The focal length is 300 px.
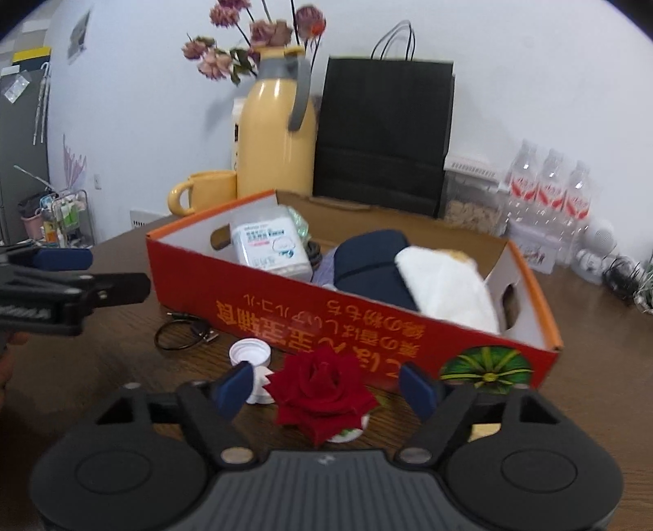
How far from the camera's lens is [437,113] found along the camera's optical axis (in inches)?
17.01

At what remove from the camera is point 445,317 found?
0.194 meters

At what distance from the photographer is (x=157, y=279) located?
0.822 ft

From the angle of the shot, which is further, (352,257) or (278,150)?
(278,150)

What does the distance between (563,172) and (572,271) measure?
20.3cm

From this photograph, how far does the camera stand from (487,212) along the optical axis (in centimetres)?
45.8

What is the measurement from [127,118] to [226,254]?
1142 mm

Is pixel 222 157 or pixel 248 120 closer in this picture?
pixel 248 120

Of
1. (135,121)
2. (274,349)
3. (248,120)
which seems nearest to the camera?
(274,349)

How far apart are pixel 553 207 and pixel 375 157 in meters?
0.369

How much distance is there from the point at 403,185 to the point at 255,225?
34.5cm

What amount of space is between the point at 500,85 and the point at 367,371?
2.047 feet

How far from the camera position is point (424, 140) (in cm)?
46.7

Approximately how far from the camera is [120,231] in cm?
122.1

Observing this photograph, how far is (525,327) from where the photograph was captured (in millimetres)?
196

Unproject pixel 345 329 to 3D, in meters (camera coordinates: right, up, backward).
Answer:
(0.011, -0.022, -0.187)

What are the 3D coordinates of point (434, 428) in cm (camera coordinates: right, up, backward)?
(2.6, -3.3, -6.5)

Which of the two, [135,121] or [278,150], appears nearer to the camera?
[278,150]

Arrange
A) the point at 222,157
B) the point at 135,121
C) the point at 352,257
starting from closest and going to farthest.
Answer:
the point at 352,257 → the point at 222,157 → the point at 135,121

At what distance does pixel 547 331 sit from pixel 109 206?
1.691m

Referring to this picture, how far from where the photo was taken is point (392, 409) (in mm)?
188

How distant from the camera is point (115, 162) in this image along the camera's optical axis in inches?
41.03

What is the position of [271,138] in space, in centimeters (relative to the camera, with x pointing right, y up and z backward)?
(-9.1, 25.1, -44.0)
